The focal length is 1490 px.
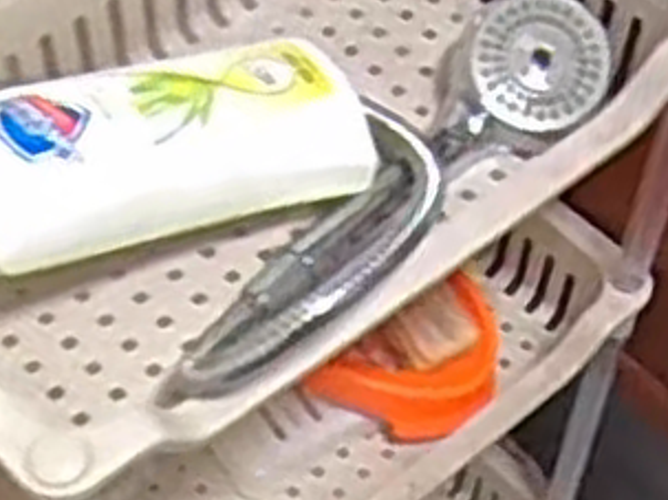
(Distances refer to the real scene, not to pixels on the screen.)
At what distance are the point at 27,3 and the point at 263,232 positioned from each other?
0.158 m

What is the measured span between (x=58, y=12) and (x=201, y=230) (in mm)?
134

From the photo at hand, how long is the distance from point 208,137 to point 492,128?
151 millimetres

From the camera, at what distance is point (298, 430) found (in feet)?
2.980

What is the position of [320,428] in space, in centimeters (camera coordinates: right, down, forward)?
(-0.8, 10.9, 90.8)

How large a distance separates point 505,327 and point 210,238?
302mm

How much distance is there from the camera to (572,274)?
94.0 centimetres

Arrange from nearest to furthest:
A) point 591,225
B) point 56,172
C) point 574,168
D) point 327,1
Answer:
point 56,172
point 574,168
point 327,1
point 591,225

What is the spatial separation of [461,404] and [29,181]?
1.110ft

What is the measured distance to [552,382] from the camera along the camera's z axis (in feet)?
2.922

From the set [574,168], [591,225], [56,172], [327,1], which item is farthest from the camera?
[591,225]

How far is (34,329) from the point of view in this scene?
0.701 metres

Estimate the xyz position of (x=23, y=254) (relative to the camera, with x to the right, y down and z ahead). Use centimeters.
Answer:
(-13.0, 0.2, 63.2)

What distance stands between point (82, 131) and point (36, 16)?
10.8 centimetres

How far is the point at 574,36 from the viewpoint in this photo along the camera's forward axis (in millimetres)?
750

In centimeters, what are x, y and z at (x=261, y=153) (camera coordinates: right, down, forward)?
(-3.3, -4.5, 69.1)

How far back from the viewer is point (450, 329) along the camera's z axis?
0.900 metres

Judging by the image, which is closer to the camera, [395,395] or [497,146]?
[497,146]

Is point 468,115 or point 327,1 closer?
point 468,115

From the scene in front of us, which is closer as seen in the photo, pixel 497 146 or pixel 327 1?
pixel 497 146

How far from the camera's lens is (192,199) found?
678 millimetres

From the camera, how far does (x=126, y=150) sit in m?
0.665

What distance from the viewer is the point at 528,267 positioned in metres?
0.975
